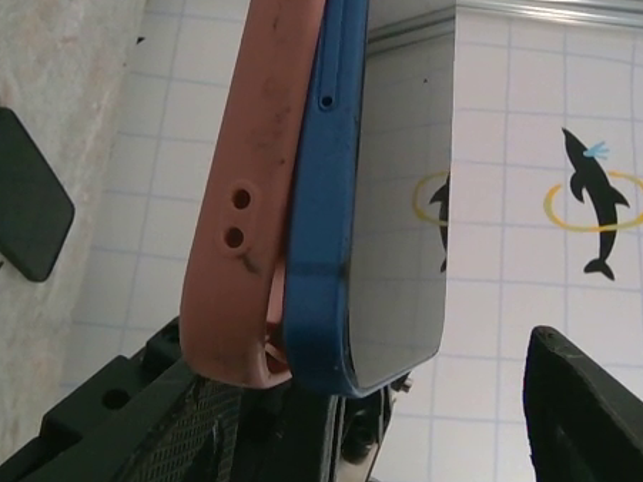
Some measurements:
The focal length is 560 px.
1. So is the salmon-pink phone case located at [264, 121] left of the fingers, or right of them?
Left
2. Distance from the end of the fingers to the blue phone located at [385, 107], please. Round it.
5 centimetres
